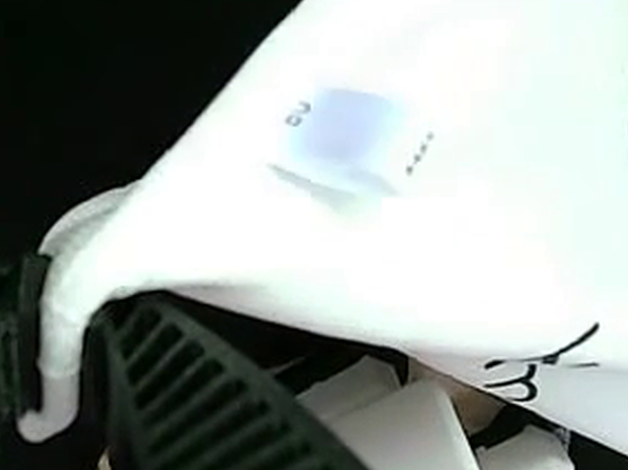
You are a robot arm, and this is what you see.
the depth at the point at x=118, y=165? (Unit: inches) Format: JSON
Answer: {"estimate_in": 9.4}
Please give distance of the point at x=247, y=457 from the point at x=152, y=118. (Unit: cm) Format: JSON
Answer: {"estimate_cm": 14.9}
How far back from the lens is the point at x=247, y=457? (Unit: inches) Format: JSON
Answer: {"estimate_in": 3.8}
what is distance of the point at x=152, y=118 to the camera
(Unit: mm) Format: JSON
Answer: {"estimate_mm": 233}
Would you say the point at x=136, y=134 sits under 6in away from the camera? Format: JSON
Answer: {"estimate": false}
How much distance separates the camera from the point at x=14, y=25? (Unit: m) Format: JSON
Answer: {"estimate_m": 0.222}
